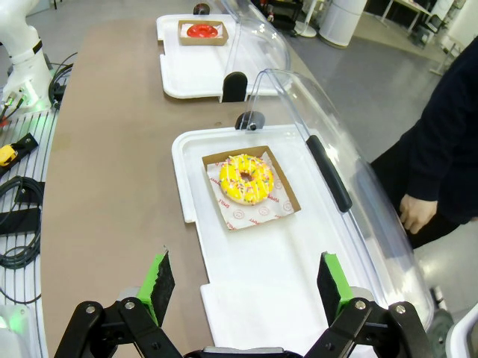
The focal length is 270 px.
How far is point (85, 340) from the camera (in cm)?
6.8
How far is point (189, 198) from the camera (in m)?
0.421
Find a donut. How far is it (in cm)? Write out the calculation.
Location: (246, 178)
Endpoints: (219, 179), (272, 179)
Apparent size = 272 - 219 = 53 px
Real size ≈ 9.1 cm
Distance = focal length * real size / apparent size = 270 * 9.1 / 53 = 46.4 cm
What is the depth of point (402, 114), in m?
2.368
